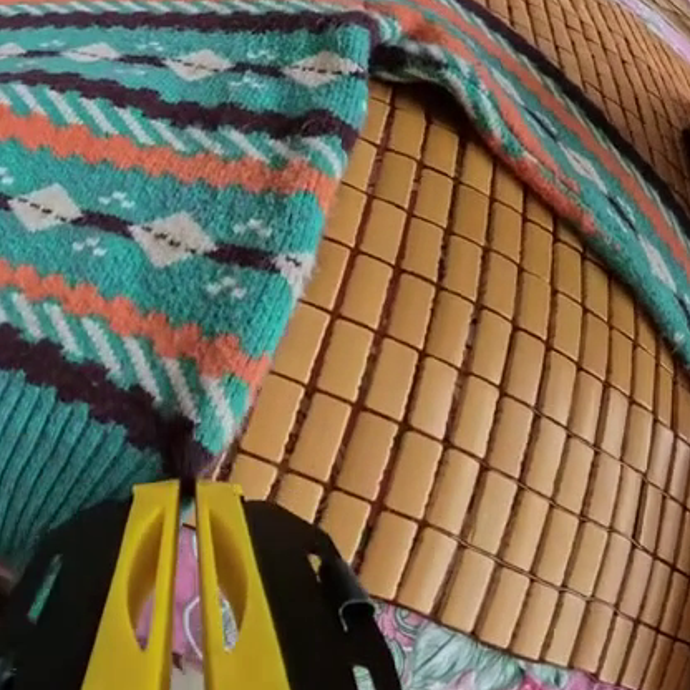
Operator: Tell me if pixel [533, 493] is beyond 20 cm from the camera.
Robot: yes
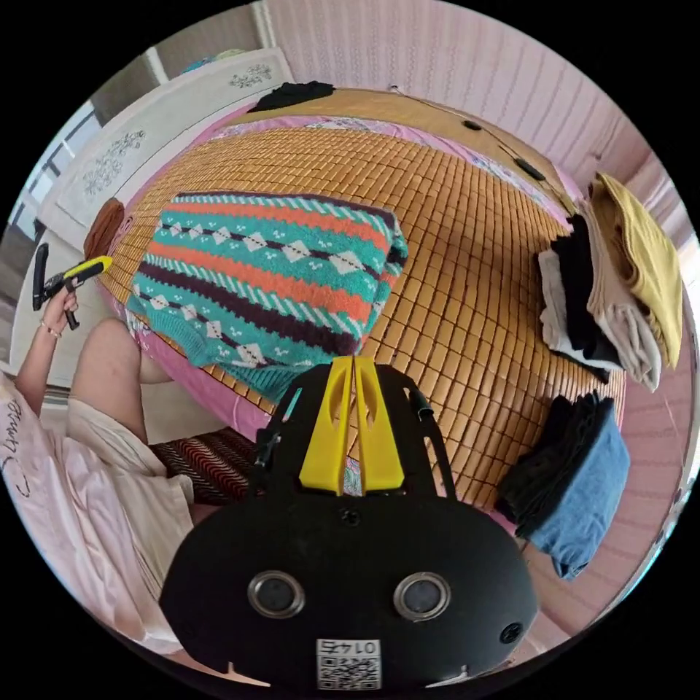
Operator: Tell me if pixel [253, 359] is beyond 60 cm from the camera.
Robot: no
